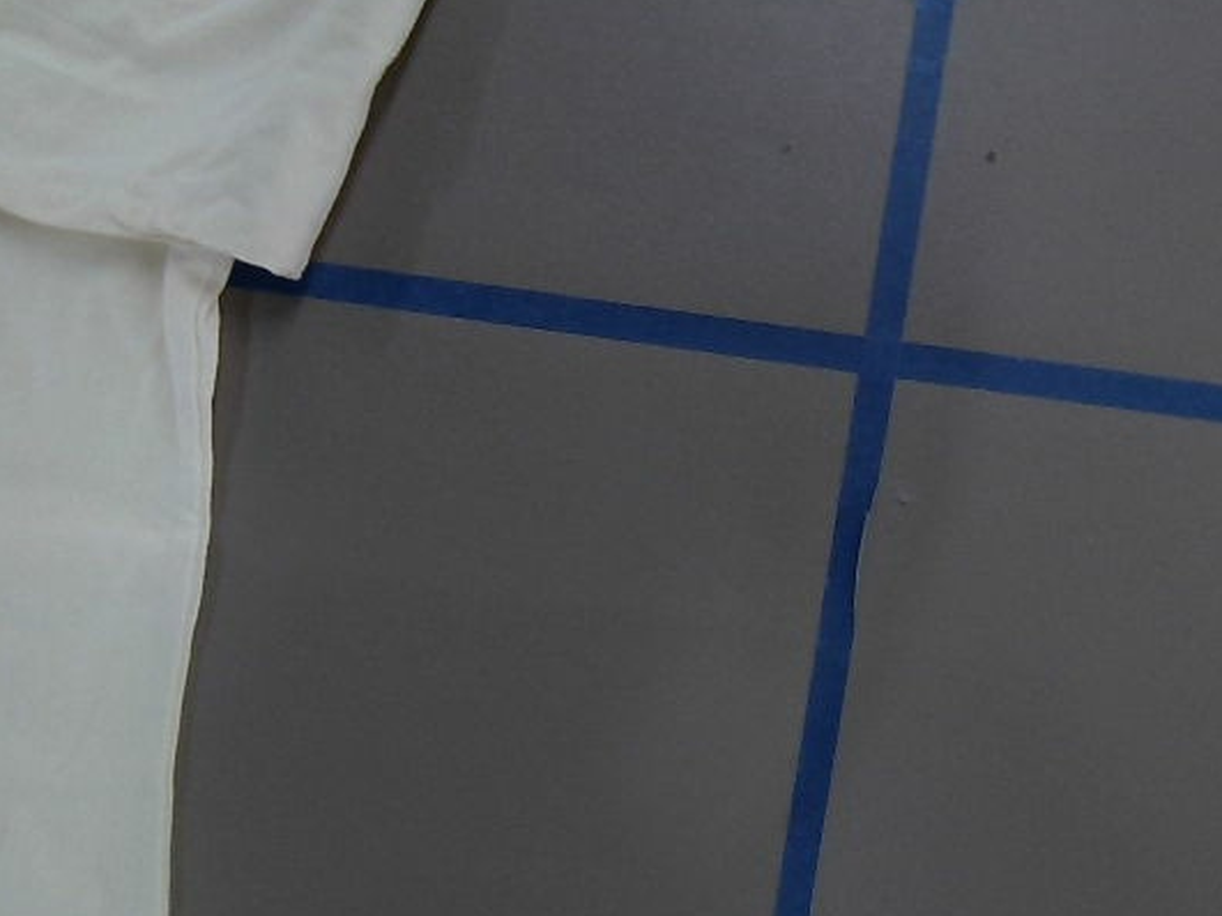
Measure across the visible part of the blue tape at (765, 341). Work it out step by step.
Actual size ≈ 17.1 cm
Edges: (234, 269), (861, 355)
Apparent size = sqrt((861 - 234)^2 + (355 - 269)^2) = 633 px
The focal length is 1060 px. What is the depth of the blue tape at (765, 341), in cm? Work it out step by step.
Distance from the camera = focal length * actual size / apparent size = 1060 * 17.1 / 633 = 28.6 cm
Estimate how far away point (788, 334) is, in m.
0.286
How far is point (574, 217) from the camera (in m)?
0.286
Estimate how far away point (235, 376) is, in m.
0.288
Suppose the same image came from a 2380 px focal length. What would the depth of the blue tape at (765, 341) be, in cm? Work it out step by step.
Distance from the camera = focal length * actual size / apparent size = 2380 * 17.1 / 633 = 64.3 cm
